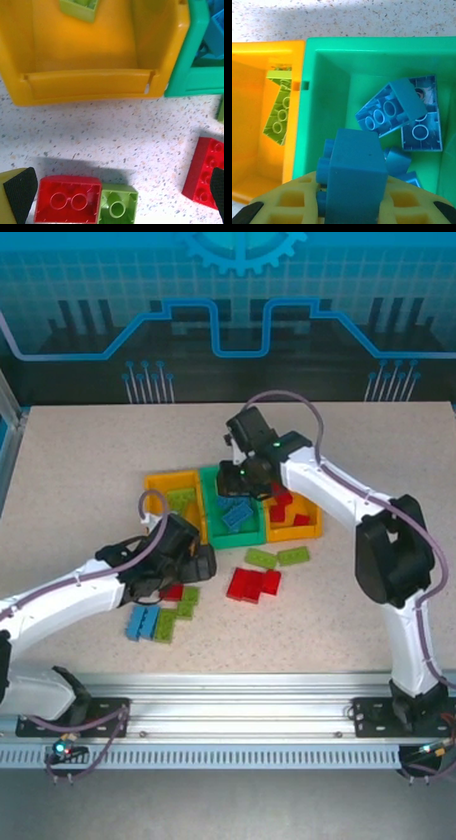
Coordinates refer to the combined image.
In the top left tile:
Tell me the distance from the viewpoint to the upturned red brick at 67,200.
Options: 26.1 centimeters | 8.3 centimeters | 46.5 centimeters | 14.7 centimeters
14.7 centimeters

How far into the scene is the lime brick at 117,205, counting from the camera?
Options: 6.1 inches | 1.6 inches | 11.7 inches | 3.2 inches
6.1 inches

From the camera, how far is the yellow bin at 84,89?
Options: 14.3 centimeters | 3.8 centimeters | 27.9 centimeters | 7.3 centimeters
14.3 centimeters

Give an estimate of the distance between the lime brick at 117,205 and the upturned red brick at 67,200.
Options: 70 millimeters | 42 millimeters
42 millimeters

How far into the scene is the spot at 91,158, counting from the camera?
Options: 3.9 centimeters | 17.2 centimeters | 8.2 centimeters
17.2 centimeters

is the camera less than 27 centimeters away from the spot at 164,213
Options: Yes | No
Yes

